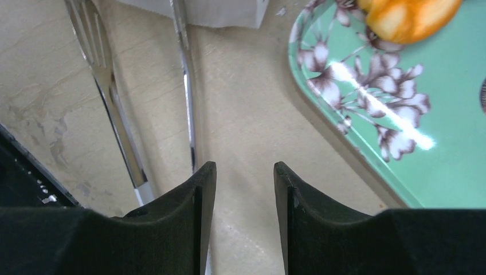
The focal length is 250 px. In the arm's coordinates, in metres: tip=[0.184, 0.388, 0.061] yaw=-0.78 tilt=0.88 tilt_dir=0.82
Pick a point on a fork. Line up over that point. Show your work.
Fork: at (88, 27)
Where the gripper would land: (247, 159)
Error right in the image ~ -0.126 m
Error up in the image ~ 0.105 m
Image right, in the arm's axes = (cos(yaw), sin(yaw)) = (cos(-0.78), sin(-0.78)) = (0.711, -0.703)
Image up, in the arm's axes = (-sin(yaw), cos(yaw)) = (0.703, 0.711)
Move = error right * image right + error up * image up = -0.126 * (0.711, -0.703) + 0.105 * (0.703, 0.711) = (-0.016, 0.163) m
Goal = tip + move = (0.184, 0.388) + (-0.016, 0.163) = (0.168, 0.551) m
Distance to move = sqrt((-0.016)**2 + 0.163**2) = 0.164 m
Lined up to begin with (within 0.02 m)? 0.164 >= 0.02, so no
